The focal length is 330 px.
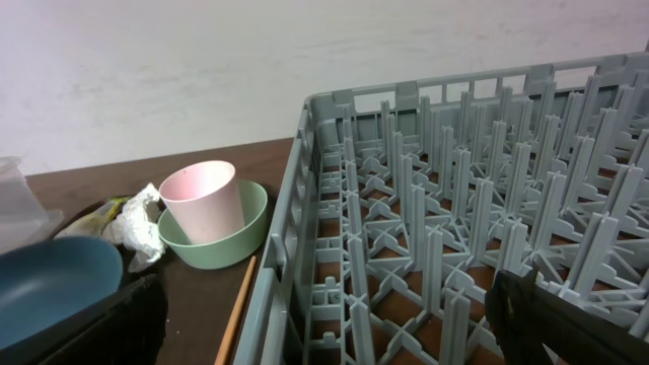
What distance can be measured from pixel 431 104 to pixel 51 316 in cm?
53.2

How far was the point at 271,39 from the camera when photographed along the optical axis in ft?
1.764

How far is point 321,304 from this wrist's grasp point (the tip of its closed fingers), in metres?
0.192

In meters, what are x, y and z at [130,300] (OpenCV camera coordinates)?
(-0.046, 0.029, 0.079)

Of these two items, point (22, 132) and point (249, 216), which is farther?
point (22, 132)

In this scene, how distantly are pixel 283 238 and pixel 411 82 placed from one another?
35.2cm

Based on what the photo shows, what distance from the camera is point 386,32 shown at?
53.4cm

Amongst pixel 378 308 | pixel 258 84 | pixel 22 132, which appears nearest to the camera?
pixel 378 308

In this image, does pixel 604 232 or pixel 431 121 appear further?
pixel 431 121

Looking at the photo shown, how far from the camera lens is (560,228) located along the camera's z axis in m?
0.309

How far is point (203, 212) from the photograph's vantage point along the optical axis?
12.01 inches

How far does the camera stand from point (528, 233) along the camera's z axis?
314 mm

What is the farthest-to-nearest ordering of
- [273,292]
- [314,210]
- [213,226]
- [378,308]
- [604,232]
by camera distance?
[314,210] → [213,226] → [378,308] → [604,232] → [273,292]

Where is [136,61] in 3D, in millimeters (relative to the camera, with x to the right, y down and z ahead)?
(-314, -203, 554)

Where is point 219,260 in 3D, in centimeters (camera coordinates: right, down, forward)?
(-10.0, 7.8, 32.3)

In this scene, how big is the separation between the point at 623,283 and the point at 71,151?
831 mm

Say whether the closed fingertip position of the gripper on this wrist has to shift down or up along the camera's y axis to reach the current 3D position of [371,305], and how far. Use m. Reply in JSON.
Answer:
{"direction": "down", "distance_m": 0.068}

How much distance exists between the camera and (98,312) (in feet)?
0.227

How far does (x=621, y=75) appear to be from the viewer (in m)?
0.429

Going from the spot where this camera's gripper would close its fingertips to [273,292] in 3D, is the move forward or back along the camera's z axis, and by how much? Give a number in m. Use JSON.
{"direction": "forward", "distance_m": 0.095}

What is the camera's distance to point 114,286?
1.064 ft

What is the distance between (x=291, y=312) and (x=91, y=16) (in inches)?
22.67

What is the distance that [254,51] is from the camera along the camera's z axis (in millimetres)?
548

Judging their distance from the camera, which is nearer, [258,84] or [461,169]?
[461,169]

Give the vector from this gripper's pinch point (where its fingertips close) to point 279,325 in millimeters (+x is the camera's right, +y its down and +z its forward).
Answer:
(-24, 50, 97)

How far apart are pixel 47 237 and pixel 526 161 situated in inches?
22.93

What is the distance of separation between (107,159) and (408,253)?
2.022 ft
